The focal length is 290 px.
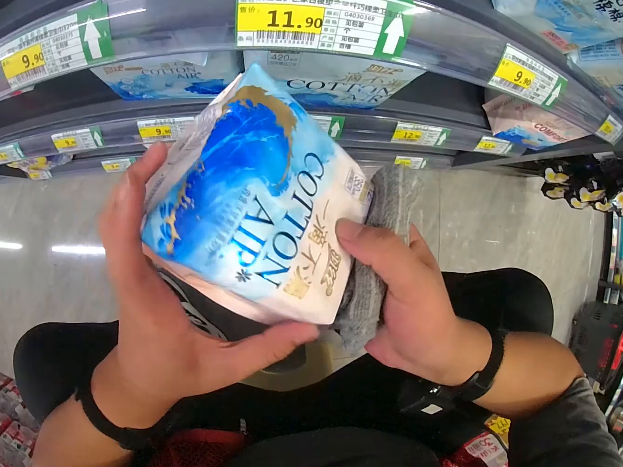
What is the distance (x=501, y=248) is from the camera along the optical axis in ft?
3.001

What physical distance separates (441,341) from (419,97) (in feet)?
1.019

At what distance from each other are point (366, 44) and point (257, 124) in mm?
76

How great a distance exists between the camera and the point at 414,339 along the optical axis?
169mm

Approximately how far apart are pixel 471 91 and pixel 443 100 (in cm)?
6.3

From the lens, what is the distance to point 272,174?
0.137 meters

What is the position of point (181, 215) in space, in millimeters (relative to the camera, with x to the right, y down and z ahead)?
(-53, -7, 109)

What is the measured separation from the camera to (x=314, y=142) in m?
0.161

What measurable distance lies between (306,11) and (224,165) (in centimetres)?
8.8

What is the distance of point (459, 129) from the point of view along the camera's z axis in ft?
1.216

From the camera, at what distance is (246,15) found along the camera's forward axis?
0.108 meters

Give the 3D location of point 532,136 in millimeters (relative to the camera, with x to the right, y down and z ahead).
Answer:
(346, -143, 327)

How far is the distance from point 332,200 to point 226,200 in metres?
0.070

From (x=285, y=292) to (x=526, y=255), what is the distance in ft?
4.078

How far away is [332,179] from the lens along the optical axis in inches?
6.72

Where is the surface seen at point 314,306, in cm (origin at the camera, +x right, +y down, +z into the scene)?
(0.2, 4.1, 15.9)

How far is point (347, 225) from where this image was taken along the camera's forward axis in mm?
171

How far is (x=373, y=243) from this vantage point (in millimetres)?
159
